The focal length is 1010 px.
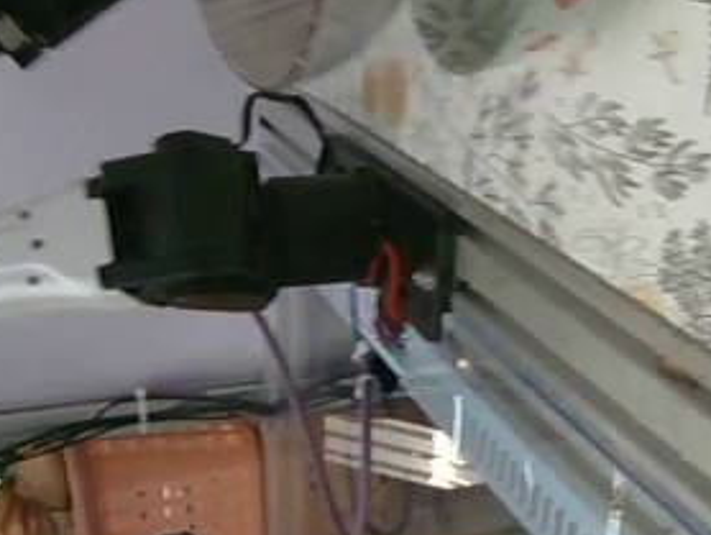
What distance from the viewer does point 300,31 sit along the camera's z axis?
31.8cm

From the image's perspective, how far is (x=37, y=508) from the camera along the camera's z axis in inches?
35.72

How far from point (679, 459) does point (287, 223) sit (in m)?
0.267

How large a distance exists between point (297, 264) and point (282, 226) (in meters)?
0.022

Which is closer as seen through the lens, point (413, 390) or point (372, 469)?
point (413, 390)

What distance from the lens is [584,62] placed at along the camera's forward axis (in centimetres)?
38.4

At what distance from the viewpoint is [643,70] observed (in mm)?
347

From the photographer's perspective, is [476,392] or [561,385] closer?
[561,385]

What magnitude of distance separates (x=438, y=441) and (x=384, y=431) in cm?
9.2

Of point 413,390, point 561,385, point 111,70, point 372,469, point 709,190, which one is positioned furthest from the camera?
point 111,70

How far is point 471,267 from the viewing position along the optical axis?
1.620 feet

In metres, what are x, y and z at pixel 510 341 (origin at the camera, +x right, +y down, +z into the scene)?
(0.072, 0.034, 0.457)

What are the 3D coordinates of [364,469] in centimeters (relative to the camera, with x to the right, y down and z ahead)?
(0.7, 13.8, 67.8)

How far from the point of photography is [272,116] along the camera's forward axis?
0.826 meters

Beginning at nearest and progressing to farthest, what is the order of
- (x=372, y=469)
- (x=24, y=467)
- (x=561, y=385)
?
(x=561, y=385) < (x=372, y=469) < (x=24, y=467)

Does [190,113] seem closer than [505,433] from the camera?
No

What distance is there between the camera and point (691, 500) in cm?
33.1

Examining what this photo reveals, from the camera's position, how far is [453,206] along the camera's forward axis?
51.1cm

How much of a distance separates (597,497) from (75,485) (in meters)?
0.618

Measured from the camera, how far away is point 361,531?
2.297 feet

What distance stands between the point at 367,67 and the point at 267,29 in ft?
0.953

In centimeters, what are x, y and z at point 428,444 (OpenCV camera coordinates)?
(4.2, 10.0, 56.3)

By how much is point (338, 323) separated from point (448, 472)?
207 mm
